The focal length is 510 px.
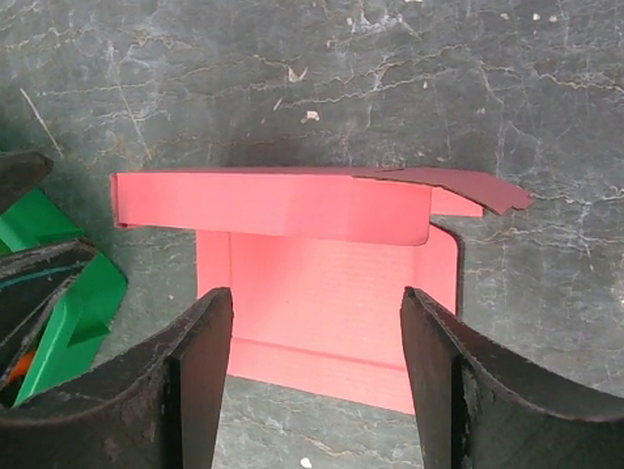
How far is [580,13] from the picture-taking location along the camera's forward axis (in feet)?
0.69

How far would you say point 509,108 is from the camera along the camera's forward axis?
0.23 metres

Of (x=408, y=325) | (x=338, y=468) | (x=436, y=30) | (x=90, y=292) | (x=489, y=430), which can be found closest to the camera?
(x=489, y=430)

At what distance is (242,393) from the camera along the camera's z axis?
0.32 meters

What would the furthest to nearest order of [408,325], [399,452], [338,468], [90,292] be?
[90,292]
[338,468]
[399,452]
[408,325]

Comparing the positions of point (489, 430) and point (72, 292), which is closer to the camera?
point (489, 430)

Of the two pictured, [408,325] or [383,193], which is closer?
[408,325]

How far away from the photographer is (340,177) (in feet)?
0.59

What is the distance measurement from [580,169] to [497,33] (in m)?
0.07

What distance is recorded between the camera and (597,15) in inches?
8.22

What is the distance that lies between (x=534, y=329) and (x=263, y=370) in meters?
0.16

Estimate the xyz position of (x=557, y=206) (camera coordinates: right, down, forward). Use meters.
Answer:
(0.109, -0.012, 0.224)

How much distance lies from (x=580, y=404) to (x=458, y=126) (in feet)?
0.63

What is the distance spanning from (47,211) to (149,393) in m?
0.34

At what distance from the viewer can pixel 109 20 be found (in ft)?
1.12

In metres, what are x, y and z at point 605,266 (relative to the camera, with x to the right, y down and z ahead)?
(0.127, 0.014, 0.218)

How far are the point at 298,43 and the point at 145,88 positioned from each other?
11.5 centimetres

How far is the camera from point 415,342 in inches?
4.93

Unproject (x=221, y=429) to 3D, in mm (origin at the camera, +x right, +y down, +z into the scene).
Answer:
(-59, 127, 334)

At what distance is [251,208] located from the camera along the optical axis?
20.0 cm

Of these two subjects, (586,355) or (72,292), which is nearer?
(586,355)

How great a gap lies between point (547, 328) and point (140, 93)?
278 millimetres

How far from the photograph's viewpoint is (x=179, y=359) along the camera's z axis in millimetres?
94
